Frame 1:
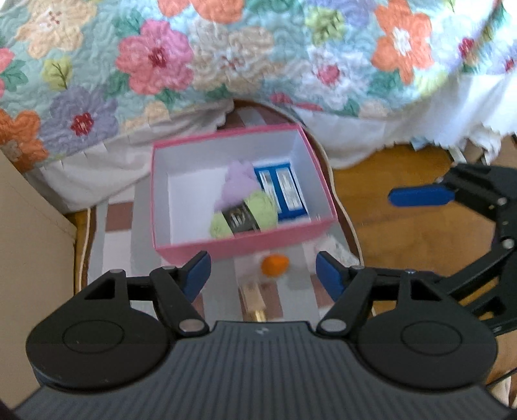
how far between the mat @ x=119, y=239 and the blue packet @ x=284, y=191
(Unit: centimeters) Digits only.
34.3
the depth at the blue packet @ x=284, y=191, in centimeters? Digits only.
47.5
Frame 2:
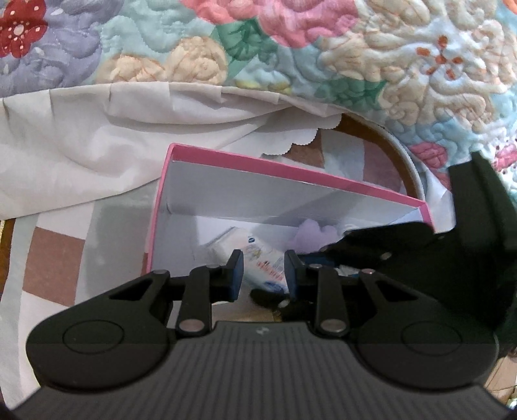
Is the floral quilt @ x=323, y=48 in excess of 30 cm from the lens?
No.
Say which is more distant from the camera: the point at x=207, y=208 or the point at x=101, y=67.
point at x=207, y=208
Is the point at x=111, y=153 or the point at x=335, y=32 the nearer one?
point at x=335, y=32
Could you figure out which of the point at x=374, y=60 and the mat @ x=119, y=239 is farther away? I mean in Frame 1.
mat @ x=119, y=239
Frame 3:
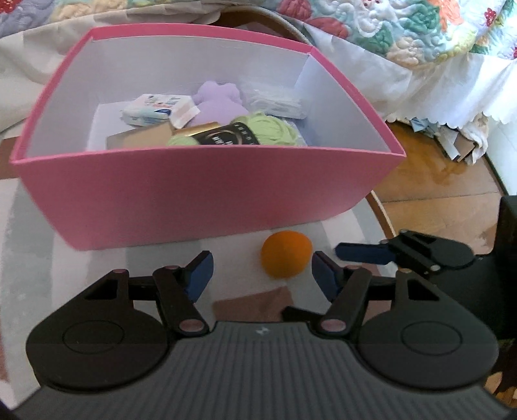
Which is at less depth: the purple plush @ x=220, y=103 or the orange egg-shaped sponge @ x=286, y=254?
orange egg-shaped sponge
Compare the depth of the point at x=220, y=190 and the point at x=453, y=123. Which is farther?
point at x=453, y=123
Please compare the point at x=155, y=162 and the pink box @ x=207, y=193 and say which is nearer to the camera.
point at x=155, y=162
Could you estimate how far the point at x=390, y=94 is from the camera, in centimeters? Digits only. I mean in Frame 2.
16.5
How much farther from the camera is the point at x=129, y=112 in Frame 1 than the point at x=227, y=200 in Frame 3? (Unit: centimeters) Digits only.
23.6
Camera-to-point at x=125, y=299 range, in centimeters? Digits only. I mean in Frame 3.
7.0
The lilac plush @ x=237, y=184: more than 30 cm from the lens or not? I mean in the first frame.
Yes.
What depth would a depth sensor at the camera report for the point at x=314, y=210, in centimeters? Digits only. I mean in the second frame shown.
23.8
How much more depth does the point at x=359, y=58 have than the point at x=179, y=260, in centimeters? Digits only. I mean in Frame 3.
10.5
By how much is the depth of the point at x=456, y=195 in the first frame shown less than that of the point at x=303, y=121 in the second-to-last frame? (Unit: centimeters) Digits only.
12.0
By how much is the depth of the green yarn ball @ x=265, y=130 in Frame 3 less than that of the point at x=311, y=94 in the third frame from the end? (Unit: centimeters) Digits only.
20.2
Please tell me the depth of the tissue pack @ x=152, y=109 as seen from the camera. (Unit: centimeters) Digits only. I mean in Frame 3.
21.2
